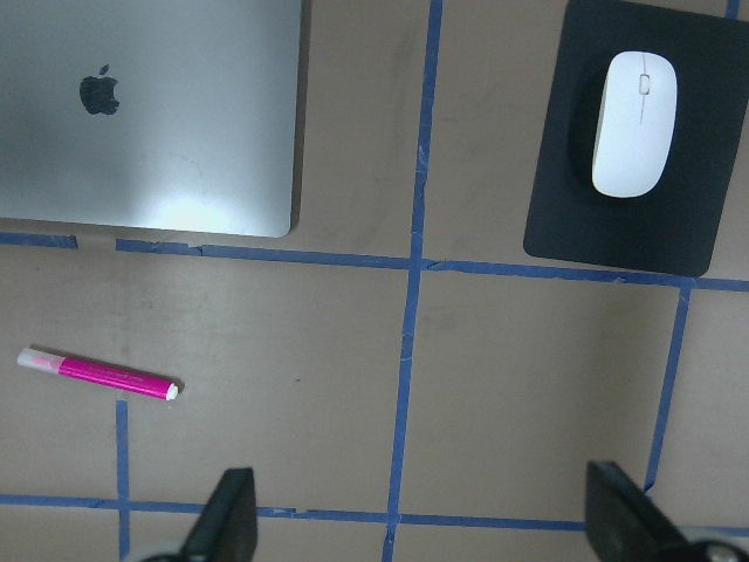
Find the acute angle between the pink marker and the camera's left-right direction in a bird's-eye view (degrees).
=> 14
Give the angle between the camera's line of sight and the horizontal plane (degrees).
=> 79
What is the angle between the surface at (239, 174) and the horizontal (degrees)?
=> 0
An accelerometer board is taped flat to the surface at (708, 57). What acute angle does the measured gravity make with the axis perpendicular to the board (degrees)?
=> 0
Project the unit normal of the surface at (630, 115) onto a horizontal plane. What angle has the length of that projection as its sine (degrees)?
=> 2
